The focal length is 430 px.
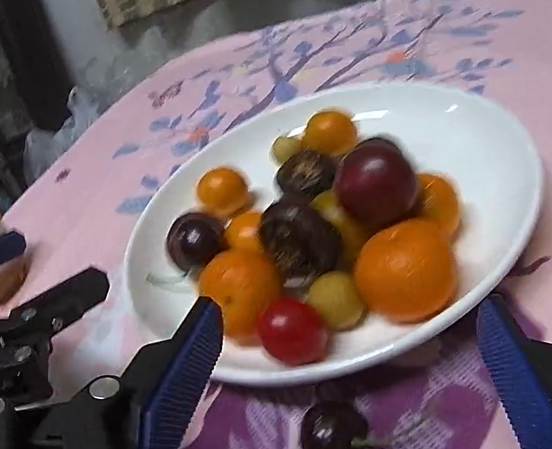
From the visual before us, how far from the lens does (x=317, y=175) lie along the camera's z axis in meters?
0.26

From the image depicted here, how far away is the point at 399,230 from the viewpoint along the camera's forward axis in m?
0.18

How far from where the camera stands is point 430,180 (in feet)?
0.66

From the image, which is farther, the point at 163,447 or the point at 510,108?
the point at 510,108

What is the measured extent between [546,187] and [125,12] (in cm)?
135.9

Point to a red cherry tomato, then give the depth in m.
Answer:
[292, 330], 0.169 m

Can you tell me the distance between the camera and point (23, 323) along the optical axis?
145mm

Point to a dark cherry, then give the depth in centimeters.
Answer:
(334,436), 14.6 centimeters

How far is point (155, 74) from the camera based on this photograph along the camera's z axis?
2.372 ft

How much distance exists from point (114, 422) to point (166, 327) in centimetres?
15.1

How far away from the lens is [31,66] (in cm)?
138.2

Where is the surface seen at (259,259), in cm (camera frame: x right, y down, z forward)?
(-0.8, 1.6, 19.9)

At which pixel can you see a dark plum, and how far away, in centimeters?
[376, 186], 17.7 centimeters

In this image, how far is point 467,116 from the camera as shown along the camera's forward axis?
0.839ft

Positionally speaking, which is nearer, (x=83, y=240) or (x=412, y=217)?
(x=412, y=217)

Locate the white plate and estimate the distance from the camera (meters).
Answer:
(487, 136), 0.236 meters

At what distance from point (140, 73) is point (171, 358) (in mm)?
1337

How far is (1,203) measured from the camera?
2.02m

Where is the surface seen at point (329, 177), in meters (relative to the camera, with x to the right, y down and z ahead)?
(0.033, -0.029, 0.262)

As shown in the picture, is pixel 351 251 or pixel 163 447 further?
pixel 351 251

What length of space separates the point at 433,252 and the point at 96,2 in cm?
155.6
